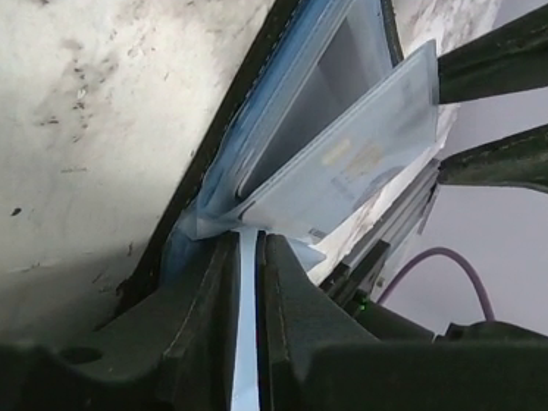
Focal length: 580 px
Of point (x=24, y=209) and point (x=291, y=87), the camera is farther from point (x=291, y=87).
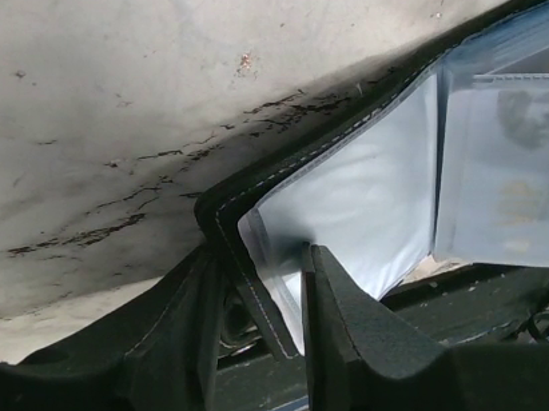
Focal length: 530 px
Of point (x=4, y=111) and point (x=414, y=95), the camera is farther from point (x=414, y=95).
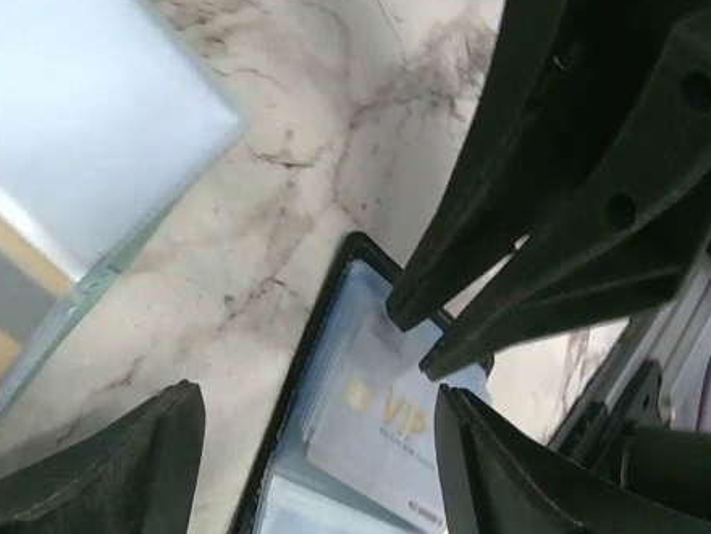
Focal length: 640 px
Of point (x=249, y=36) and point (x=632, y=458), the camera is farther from point (x=632, y=458).
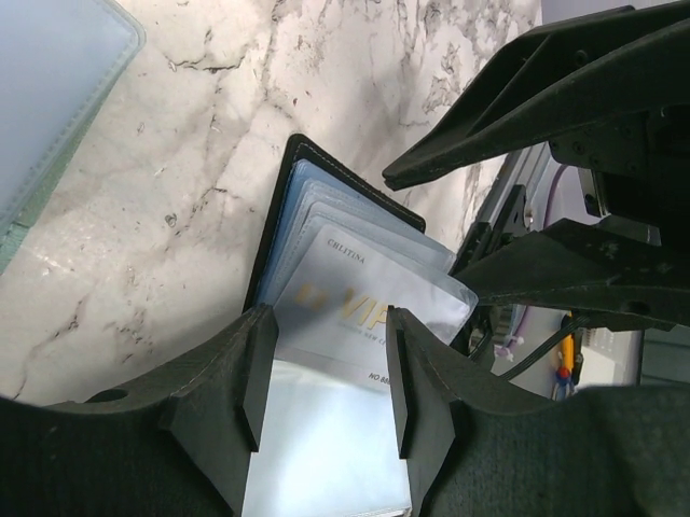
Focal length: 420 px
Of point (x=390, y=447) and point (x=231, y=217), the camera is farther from point (x=390, y=447).
